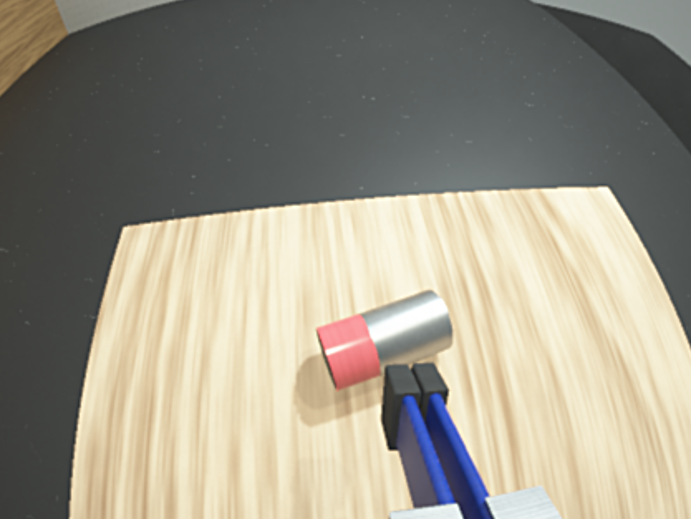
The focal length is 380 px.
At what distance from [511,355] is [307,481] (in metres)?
0.126

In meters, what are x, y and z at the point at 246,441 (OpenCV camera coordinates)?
(-0.049, 0.091, 0.170)

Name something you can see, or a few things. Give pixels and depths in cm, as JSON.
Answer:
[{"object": "battery", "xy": [385, 337], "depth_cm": 16.9}]

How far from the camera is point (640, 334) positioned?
0.194m

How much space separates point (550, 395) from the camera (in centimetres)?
17.8

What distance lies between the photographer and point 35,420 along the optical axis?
167 millimetres

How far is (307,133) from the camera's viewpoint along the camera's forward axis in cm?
31.5

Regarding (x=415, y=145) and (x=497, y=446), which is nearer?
(x=497, y=446)

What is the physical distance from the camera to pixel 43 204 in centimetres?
28.2

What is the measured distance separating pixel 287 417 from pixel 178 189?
19.9cm

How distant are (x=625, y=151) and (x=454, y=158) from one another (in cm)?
20.3

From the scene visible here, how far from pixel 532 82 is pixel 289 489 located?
0.461 m

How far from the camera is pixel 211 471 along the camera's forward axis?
160mm

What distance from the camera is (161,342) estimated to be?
202 mm

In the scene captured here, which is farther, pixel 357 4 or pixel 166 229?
pixel 357 4

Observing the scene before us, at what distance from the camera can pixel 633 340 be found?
0.631ft

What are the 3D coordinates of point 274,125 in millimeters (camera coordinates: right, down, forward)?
(-63, -122, 325)

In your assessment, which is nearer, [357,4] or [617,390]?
[617,390]
